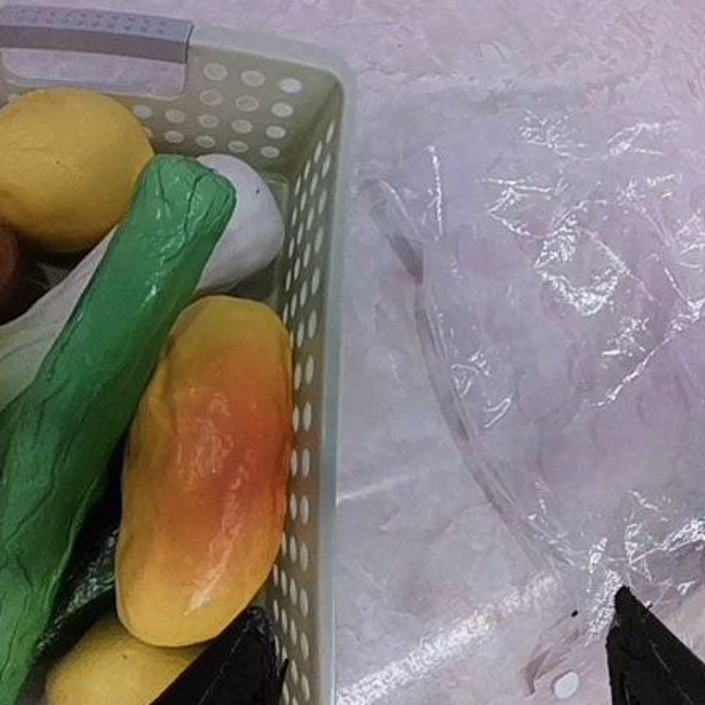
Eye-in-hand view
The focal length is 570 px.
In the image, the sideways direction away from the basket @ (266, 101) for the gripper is right.
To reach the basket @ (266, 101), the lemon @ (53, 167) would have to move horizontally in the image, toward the right.
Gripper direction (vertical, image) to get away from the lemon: down.
